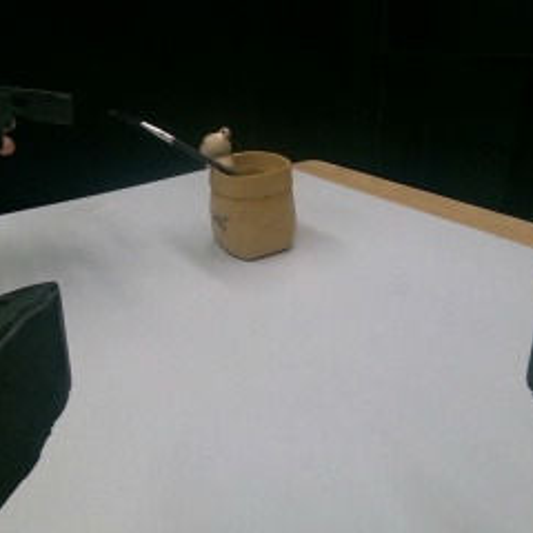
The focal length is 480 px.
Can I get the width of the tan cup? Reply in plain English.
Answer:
Around 7.2 centimeters, I'd say.
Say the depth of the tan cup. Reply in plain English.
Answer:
40.9 centimeters from the camera.
